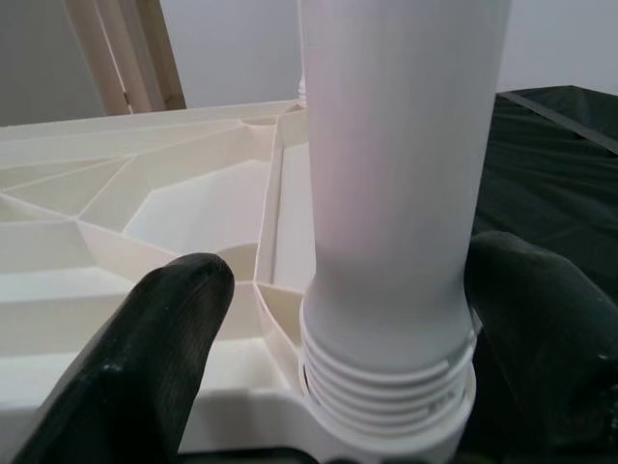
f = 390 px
**Let me know the depth of the white leg at 396,192.
(1) 138 millimeters
(2) 69 millimeters**
(2) 69 millimeters

**What is the depth value of the spot at 128,318?
(1) 65 millimeters
(2) 19 millimeters
(3) 35 millimeters**
(1) 65 millimeters

**From this vantage point, how far off is the spot at 324,146?
(1) 72 millimeters
(2) 235 millimeters
(3) 106 millimeters
(4) 158 millimeters**
(1) 72 millimeters

**What's the depth to the spot at 494,275?
(1) 79 millimeters
(2) 120 millimeters**
(1) 79 millimeters

**What's the range from the camera to the spot at 455,275?
(1) 137 millimeters
(2) 82 millimeters
(3) 50 millimeters**
(2) 82 millimeters

